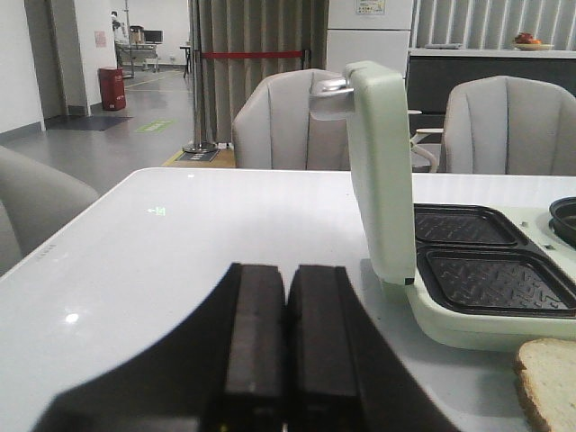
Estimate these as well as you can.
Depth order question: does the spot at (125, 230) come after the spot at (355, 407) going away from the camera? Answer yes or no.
Yes.

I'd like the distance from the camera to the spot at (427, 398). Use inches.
2.8 inches.

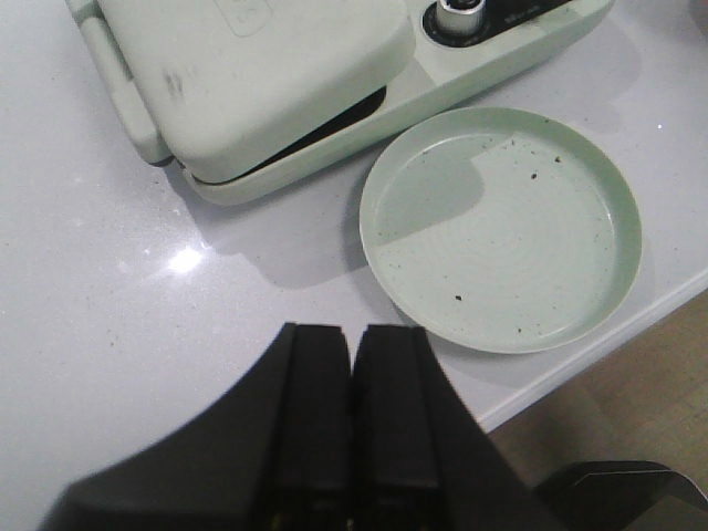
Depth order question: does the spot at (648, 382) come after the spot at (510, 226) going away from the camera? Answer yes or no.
Yes.

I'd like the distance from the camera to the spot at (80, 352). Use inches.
14.0 inches.

